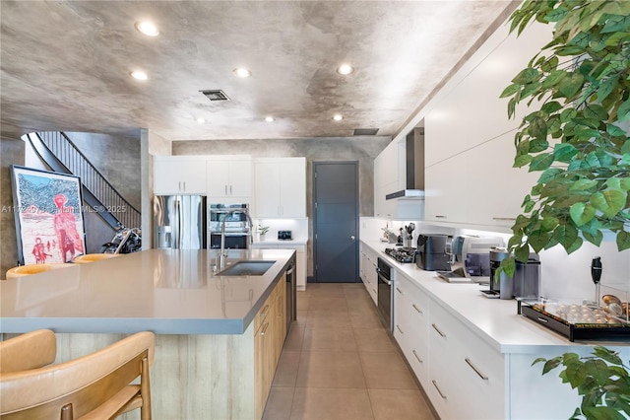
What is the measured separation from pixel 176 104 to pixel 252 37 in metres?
2.04

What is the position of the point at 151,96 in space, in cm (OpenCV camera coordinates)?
(-212, -147, 369)

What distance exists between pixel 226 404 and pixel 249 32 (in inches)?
104

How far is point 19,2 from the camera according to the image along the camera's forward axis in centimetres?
208

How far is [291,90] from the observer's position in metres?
3.51

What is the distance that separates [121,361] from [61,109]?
15.7 feet

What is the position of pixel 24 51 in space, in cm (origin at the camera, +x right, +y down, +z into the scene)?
(-276, -150, 270)

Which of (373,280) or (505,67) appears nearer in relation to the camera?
(505,67)

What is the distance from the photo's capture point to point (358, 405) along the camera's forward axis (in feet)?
6.98

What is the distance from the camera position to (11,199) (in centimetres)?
530

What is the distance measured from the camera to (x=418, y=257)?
277cm

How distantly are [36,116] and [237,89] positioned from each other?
350cm

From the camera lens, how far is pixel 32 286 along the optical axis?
175cm

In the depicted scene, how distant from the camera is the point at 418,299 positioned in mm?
2234

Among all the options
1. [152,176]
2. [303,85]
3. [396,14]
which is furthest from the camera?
[152,176]

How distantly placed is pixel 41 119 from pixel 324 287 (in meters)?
5.49

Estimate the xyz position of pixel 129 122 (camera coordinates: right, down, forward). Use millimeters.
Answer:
(-3083, -1447, 4734)

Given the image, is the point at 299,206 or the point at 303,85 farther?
the point at 299,206

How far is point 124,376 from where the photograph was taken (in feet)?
3.45

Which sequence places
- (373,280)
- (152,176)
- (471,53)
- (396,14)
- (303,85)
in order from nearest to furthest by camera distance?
(396,14)
(471,53)
(303,85)
(373,280)
(152,176)

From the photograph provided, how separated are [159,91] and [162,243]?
271cm

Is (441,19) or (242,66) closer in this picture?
(441,19)

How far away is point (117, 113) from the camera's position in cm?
433
